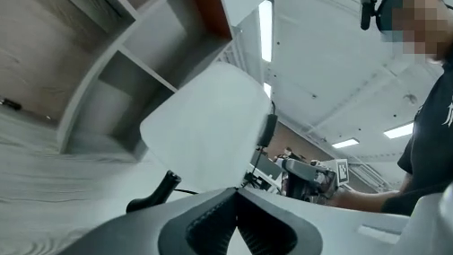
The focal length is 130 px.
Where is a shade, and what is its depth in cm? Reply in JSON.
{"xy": [206, 132], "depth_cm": 17.1}
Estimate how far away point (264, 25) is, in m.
1.60
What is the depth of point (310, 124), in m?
4.17
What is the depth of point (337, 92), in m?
2.30
